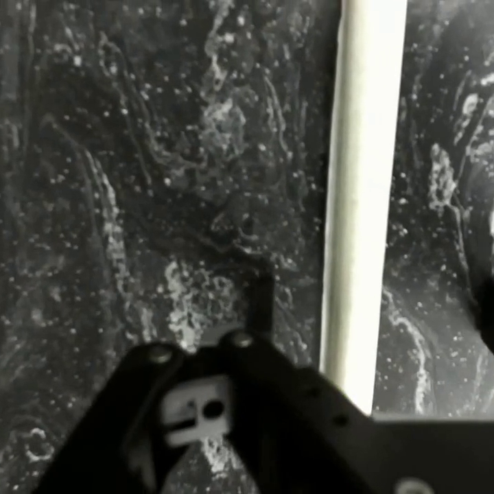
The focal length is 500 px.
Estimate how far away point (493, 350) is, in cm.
15.6
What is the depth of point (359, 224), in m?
0.148
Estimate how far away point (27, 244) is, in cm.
16.4
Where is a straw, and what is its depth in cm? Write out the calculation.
Location: (361, 193)
Edges: (326, 202), (388, 207)
Size in pixels = sqrt((388 - 326)^2 + (207 - 202)^2) = 62 px
Physical size: about 1.8 cm
Depth = focal length * physical size / size in pixels = 500 * 1.8 / 62 = 14.5 cm
